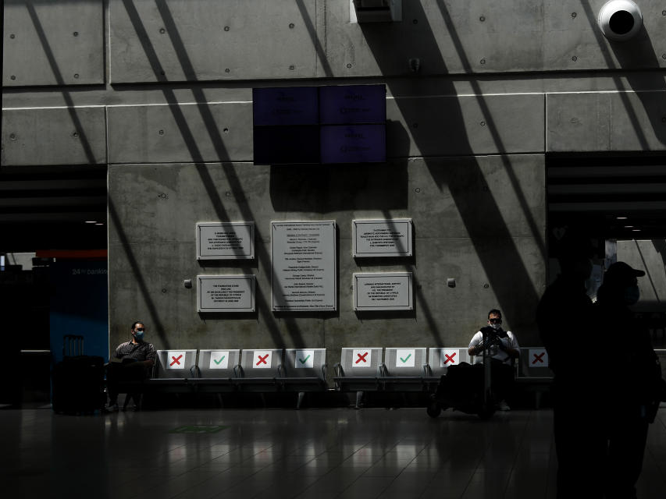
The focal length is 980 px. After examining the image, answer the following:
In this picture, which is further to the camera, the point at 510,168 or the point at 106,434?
the point at 510,168

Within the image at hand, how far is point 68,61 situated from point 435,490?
433 inches

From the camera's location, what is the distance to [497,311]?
15.1 m

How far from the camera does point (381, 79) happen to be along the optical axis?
16.0m

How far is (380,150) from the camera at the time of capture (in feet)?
51.4

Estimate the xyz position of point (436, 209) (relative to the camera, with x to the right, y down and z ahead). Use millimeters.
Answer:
(1676, -654, 15905)

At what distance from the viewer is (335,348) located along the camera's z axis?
16.1 meters

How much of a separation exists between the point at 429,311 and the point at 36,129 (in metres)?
7.29

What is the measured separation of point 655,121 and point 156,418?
29.6 feet

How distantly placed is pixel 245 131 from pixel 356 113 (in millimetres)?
1874

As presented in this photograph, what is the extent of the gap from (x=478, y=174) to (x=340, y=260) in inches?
104

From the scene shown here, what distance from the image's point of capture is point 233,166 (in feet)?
53.2

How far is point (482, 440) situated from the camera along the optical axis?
38.0 ft

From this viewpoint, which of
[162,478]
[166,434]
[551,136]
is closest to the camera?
[162,478]

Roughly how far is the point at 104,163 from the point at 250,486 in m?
9.00

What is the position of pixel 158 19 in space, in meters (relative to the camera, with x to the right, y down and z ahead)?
(-2.92, -3.85, 16.27)

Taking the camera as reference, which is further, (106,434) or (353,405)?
(353,405)

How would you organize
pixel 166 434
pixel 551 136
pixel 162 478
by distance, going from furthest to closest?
pixel 551 136
pixel 166 434
pixel 162 478

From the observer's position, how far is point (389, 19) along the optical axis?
15.7 meters

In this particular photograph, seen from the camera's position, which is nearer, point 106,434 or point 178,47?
point 106,434

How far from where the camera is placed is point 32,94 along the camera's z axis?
16536 mm

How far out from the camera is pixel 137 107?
1630 cm

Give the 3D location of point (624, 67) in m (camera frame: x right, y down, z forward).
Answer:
(4.61, -2.89, 15.52)
